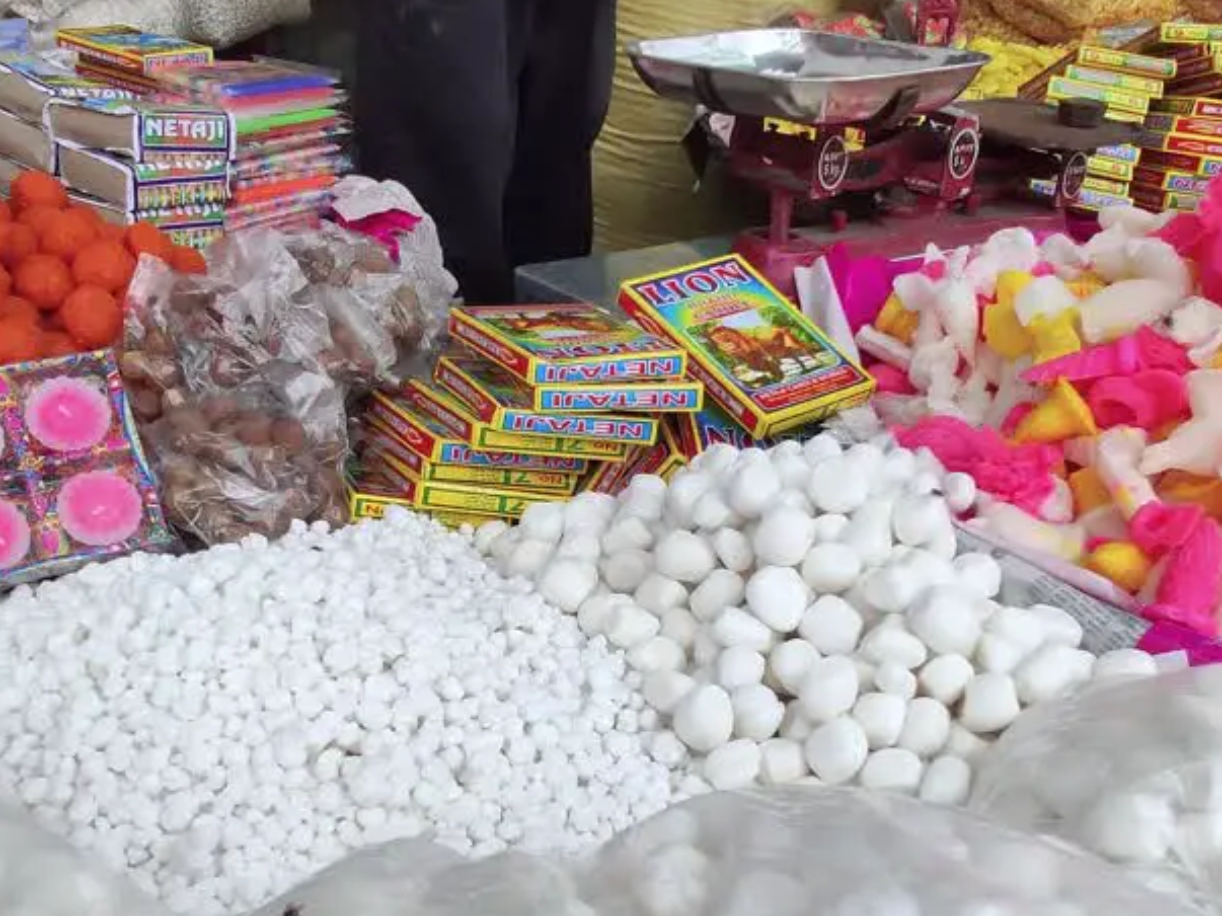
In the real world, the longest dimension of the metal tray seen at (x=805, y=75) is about 1.0 feet.
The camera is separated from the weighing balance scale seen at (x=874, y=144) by 5.5 feet.
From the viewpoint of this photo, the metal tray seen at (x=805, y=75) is 5.3 feet away.
